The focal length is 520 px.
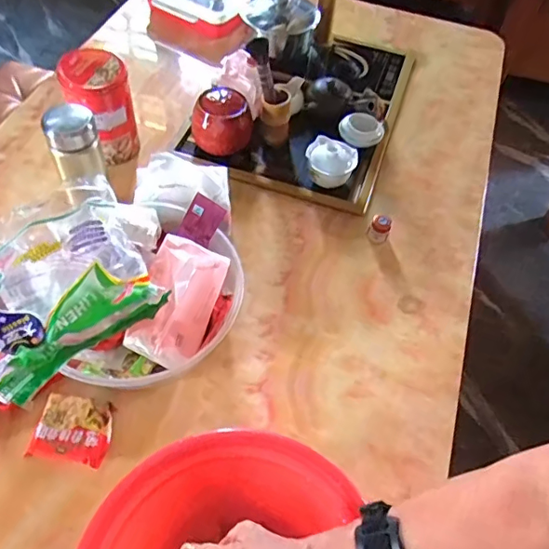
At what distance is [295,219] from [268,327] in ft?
0.798

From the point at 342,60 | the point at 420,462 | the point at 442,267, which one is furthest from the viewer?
the point at 342,60

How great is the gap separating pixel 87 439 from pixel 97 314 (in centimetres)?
15.8

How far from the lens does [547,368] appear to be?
5.419 feet

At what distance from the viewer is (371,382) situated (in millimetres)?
753

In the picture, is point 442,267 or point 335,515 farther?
point 442,267

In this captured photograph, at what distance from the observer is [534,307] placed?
1785mm

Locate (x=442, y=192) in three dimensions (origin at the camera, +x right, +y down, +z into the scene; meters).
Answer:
(0.345, -0.169, 1.070)

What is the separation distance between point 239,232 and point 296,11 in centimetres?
67.5

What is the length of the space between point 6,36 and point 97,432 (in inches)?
96.91

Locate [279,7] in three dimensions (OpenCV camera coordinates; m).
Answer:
(0.012, -0.630, 1.230)

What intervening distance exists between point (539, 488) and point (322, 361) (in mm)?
436

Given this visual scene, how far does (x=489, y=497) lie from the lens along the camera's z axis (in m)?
0.354

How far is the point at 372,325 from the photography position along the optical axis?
0.821 m

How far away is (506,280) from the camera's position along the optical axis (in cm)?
207.7

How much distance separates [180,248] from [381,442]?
0.372m

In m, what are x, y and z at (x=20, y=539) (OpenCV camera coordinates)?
(-0.291, 0.303, 0.596)

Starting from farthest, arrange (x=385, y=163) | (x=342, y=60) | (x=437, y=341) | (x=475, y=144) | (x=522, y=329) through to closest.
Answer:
(x=522, y=329)
(x=342, y=60)
(x=475, y=144)
(x=385, y=163)
(x=437, y=341)

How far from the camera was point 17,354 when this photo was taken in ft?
1.910

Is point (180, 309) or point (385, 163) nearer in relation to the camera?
point (180, 309)

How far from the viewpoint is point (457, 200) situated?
1047mm

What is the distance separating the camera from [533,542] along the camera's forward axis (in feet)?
1.123

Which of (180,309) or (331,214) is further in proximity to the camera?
(331,214)
